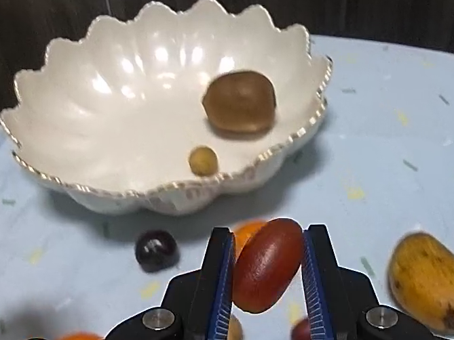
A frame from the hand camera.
Tell me how far into the scene the red oblong fruit sits, measured from the camera. (Unit: inches) No need to be exact. Leave out the unit.
=> 4
Checking: how far is the mango from my camera right now? (Unit: inches) No need to be exact. Leave out the unit.
=> 9
What's the distance to the dark plum from the camera position? (Unit: inches) No need to be exact. Leave out the unit.
=> 10
